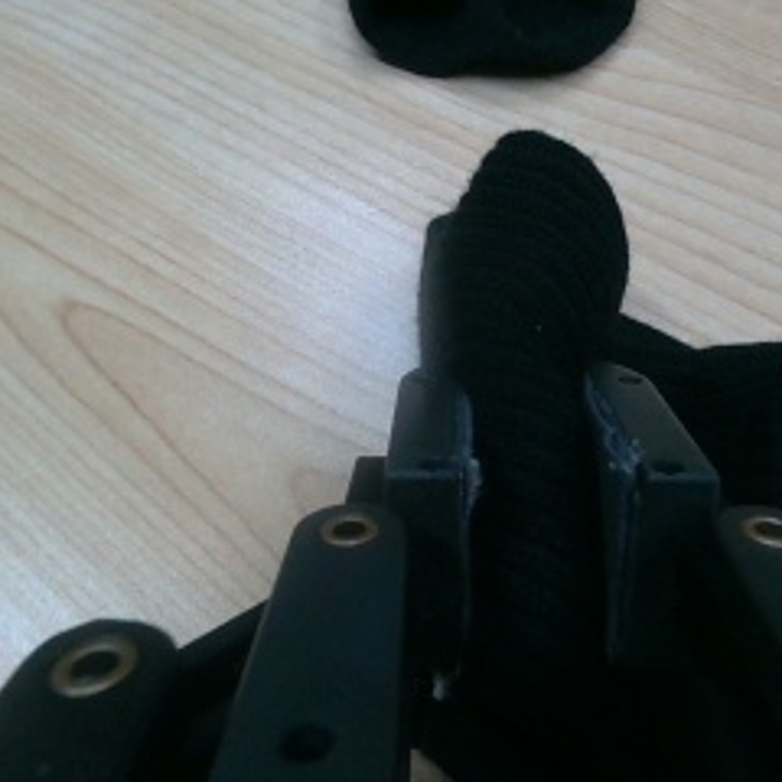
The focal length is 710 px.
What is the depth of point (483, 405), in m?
0.091
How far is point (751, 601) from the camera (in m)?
0.060
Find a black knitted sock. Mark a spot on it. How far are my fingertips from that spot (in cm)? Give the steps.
Where the fingertips would meet: pixel (504, 431), depth: about 11.2 cm
Black knitted sock: pixel (431, 37), depth: about 16.2 cm
Forward = object depth - fingertip depth = 16.2 - 11.2 = 5.0 cm
Right of the fingertips: about -1.3 cm
Down from the fingertips: about -8.8 cm
Distance = sqrt(forward^2 + right^2 + down^2) = sqrt(5.0^2 + (-1.3)^2 + (-8.8)^2) = 10.2 cm
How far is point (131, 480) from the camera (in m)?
0.118
